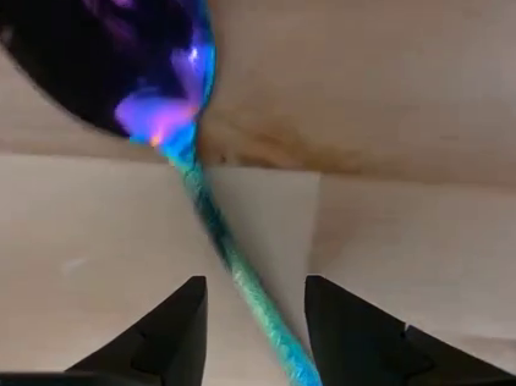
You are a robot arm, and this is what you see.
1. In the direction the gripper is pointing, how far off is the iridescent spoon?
roughly 0.5 centimeters
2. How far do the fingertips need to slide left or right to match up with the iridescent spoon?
left 3.6 centimeters
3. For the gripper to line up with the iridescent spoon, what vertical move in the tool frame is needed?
up 6.0 centimeters
